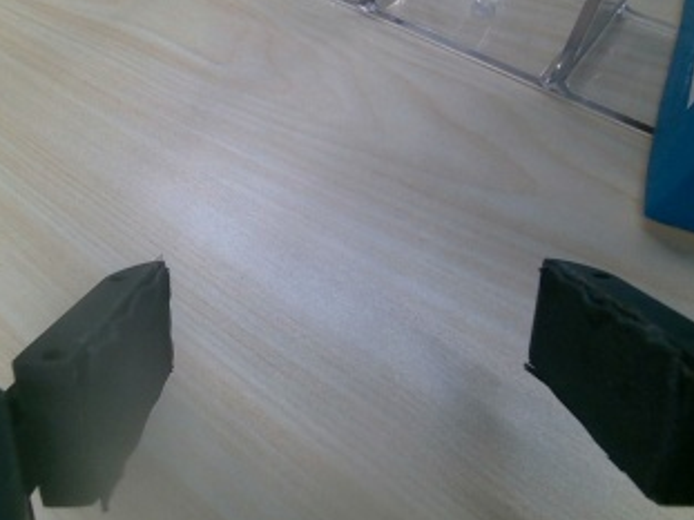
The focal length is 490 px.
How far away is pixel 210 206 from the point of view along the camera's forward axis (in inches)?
6.54

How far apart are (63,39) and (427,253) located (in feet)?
0.616

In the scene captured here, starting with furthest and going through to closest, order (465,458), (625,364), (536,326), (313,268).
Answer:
(313,268), (465,458), (536,326), (625,364)

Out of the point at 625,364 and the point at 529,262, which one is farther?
the point at 529,262

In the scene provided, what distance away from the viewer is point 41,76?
0.199m

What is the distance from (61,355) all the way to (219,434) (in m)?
0.083

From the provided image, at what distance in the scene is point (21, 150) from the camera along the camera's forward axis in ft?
0.601

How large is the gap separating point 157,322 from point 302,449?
0.214ft

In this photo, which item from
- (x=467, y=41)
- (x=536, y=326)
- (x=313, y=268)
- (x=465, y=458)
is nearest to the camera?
(x=536, y=326)

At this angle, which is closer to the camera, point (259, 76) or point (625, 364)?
point (625, 364)

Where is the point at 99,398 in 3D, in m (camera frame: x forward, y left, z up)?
(0.066, 0.035, -0.020)

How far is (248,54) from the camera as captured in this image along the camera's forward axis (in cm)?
19.3

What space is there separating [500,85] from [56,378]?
16.7 centimetres

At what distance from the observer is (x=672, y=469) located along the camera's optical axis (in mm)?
69

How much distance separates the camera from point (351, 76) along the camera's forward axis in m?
0.184

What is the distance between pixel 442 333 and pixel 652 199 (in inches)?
2.79

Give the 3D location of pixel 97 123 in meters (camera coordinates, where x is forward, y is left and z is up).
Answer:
(0.185, 0.100, 0.054)

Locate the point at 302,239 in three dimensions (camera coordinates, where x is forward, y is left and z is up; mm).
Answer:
(158, 15, 7)

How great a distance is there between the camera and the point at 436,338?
0.468 feet

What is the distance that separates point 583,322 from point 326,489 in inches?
3.19

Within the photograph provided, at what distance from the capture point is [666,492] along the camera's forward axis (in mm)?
70

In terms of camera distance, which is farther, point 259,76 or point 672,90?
point 259,76

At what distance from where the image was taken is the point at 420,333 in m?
0.144
